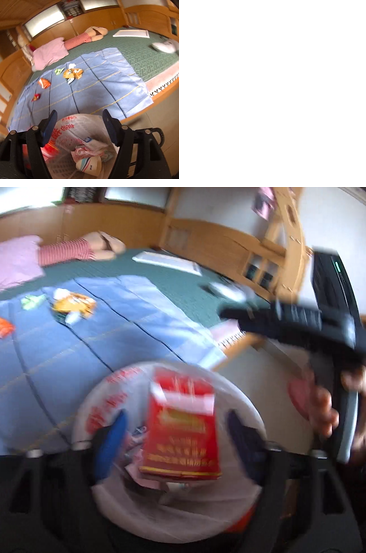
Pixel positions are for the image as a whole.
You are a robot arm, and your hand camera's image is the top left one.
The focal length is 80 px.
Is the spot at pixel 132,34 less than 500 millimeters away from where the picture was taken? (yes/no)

No

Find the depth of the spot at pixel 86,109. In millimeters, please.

369 millimeters

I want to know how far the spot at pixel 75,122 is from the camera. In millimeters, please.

289 millimeters

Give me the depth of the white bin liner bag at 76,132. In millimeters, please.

310 millimeters

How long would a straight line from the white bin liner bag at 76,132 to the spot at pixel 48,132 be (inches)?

10.5 inches

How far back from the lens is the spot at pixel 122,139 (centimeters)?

6.4 centimeters

